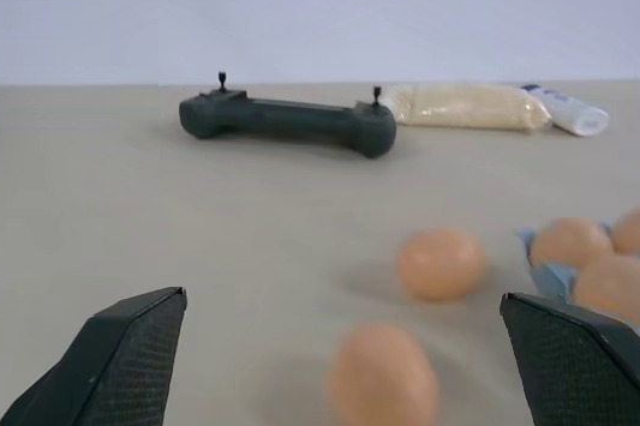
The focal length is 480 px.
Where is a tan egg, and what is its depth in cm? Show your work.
Location: (441, 263)
Edge pixels: (396, 264), (486, 264)
Span in pixels = 486 − 396 = 90 px
True span ≈ 4.9 cm
Depth = focal length × true span / span in pixels = 480 × 4.9 / 90 = 26.1 cm
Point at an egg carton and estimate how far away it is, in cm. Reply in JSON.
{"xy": [554, 277], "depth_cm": 23.4}
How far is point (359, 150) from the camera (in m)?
0.457
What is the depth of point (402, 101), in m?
0.563
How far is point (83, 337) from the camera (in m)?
0.069
